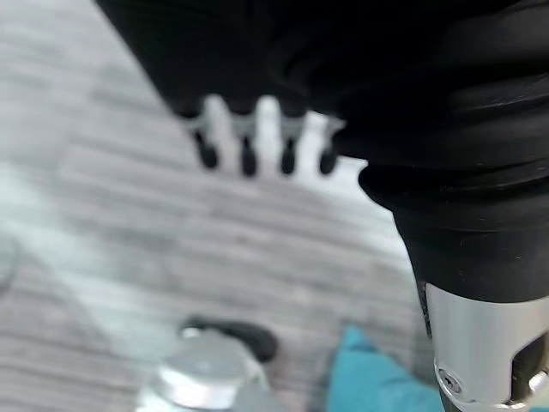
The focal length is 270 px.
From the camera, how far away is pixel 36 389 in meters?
0.470

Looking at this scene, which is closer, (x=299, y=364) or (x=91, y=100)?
(x=299, y=364)

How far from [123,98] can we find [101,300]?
0.442m

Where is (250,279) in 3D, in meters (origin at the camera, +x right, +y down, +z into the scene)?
(-0.061, 0.120, 0.556)

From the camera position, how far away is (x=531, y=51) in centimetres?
5.5

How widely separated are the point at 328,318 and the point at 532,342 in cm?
49.3

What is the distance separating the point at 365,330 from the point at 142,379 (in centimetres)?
44.1

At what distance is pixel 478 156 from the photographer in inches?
2.51

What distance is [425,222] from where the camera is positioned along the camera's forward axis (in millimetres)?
82

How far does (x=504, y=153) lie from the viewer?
6.2 cm

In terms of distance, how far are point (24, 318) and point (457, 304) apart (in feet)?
2.236

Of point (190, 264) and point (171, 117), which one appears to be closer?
point (190, 264)

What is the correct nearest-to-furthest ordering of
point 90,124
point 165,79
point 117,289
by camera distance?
point 165,79 → point 117,289 → point 90,124

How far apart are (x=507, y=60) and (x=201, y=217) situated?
1.839 feet

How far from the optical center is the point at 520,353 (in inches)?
3.72

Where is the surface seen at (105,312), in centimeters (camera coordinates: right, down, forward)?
(-33.1, 17.2, 51.1)

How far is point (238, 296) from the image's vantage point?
546 millimetres

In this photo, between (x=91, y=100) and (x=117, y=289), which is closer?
(x=117, y=289)

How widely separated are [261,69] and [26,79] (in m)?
0.806

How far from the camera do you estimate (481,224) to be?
0.236 ft

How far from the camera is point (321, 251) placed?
0.590 meters

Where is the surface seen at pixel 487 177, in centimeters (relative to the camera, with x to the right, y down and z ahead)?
(5.3, -1.1, 6.8)

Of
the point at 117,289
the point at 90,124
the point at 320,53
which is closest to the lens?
the point at 320,53
